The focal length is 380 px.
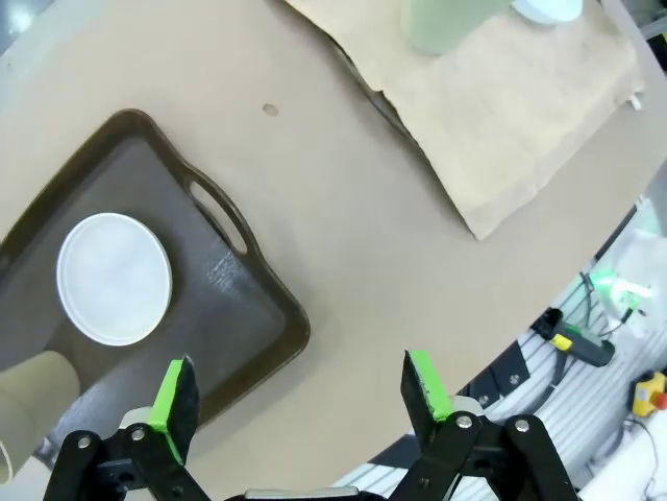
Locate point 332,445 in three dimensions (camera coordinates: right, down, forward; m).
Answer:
(0.008, 0.205, 0.382)

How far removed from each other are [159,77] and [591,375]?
0.83 metres

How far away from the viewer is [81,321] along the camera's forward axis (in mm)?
289

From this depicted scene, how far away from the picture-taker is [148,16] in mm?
315

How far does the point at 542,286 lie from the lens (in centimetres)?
38.8

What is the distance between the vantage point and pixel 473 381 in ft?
1.73

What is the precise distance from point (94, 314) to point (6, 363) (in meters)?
0.20

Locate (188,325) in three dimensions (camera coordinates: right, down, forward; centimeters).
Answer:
(-13.4, 6.5, 34.9)

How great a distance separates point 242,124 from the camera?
13.37 inches

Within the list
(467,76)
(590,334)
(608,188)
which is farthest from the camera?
(590,334)

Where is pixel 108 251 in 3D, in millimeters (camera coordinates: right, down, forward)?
(-203, -7, 315)

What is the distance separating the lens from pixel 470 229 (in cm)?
36.3

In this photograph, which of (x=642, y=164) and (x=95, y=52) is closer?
(x=95, y=52)

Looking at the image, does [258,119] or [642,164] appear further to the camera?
[642,164]

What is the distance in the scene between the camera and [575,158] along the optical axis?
0.38 meters

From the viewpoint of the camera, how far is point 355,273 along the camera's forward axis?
36.5 centimetres

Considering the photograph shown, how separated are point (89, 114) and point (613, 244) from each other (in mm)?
810

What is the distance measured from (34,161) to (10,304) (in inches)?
6.49

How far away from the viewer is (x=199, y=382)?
357mm

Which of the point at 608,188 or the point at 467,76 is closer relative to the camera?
the point at 467,76

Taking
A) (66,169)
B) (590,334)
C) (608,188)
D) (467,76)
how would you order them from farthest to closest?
1. (590,334)
2. (608,188)
3. (467,76)
4. (66,169)

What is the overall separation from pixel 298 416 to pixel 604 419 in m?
0.68

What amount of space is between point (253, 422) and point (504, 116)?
1.375 feet
